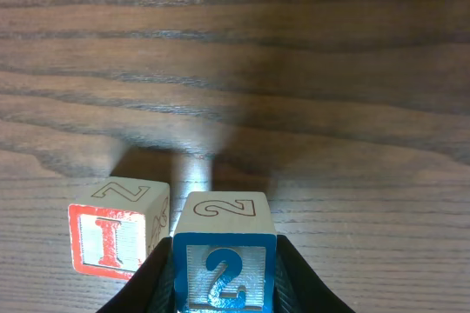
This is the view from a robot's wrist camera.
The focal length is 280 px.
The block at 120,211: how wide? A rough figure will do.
Maybe 0.04 m.
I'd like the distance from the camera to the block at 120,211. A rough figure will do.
0.10 m from the camera.
